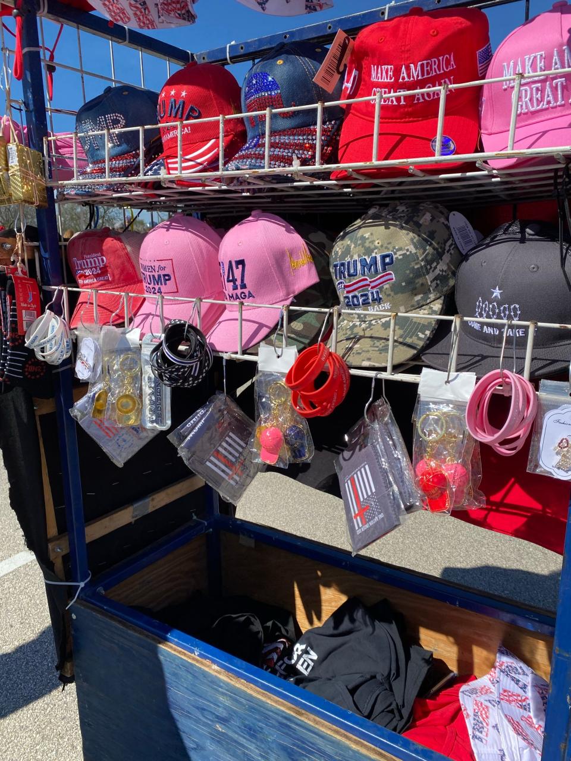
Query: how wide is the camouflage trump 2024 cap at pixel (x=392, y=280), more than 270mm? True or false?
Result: False
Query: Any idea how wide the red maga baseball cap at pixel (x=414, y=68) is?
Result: ~165mm
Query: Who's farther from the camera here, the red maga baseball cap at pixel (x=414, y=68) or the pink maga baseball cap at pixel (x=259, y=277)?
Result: The pink maga baseball cap
